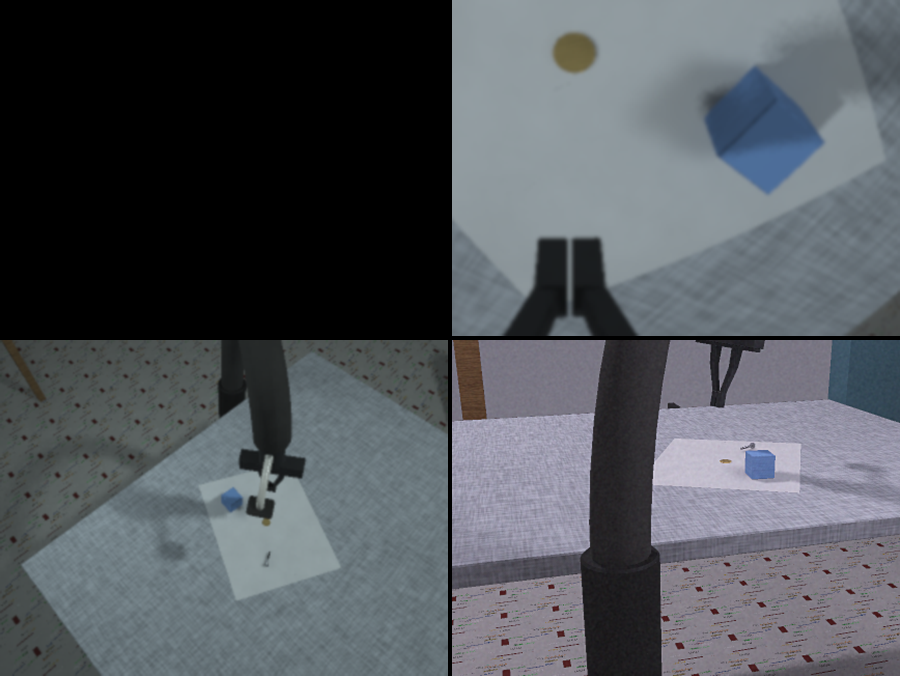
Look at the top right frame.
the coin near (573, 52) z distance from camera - 23.5 centimetres.
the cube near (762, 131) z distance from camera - 23.1 centimetres.
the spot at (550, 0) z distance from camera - 22.0 centimetres.
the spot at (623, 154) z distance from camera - 27.5 centimetres.
